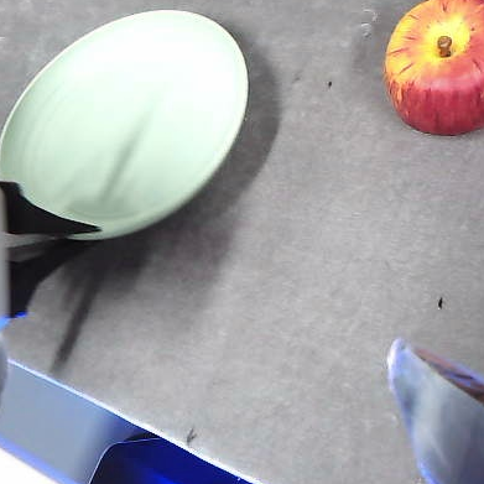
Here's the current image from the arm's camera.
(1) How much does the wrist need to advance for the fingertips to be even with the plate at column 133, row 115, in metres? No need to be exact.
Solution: Approx. 0.32 m.
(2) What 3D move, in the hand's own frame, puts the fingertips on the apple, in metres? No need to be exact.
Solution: Right by 0.13 m, up by 0.06 m and forward by 0.19 m.
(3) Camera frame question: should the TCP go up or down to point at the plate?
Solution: Up.
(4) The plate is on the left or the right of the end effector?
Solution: Left.
